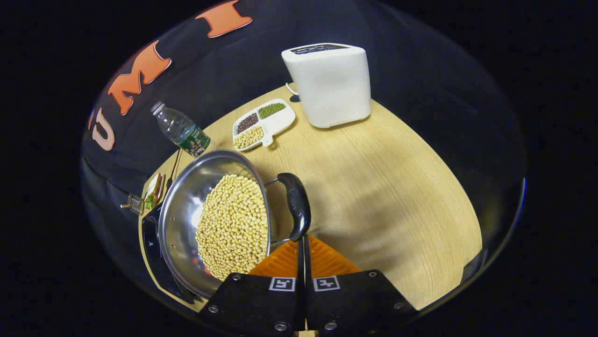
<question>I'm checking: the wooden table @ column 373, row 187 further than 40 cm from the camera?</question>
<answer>No</answer>
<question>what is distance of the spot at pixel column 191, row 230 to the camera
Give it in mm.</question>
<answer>239 mm.</answer>
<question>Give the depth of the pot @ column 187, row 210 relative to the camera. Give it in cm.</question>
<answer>Around 24.7 cm.</answer>
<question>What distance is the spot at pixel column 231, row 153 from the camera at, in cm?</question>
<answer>Close to 20.3 cm.</answer>
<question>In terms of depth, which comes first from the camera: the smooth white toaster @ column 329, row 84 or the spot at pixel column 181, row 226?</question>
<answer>The smooth white toaster @ column 329, row 84, by the look of it.</answer>
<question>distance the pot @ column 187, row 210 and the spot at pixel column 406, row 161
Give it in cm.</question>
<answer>They're about 38.8 cm apart.</answer>
